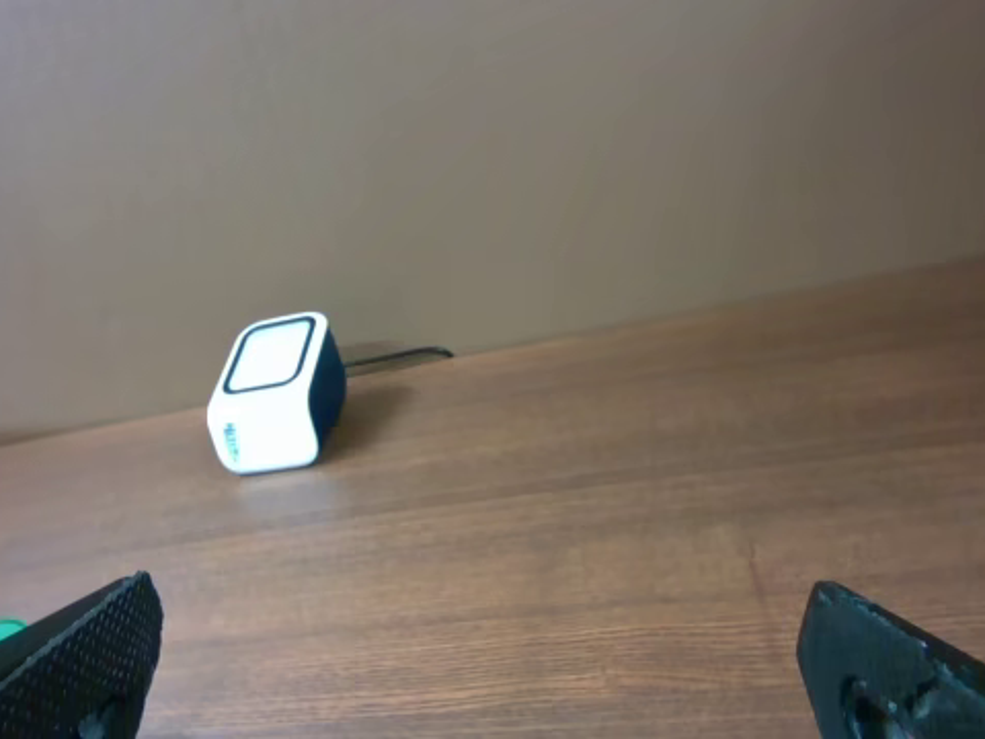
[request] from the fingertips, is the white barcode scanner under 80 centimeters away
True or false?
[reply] True
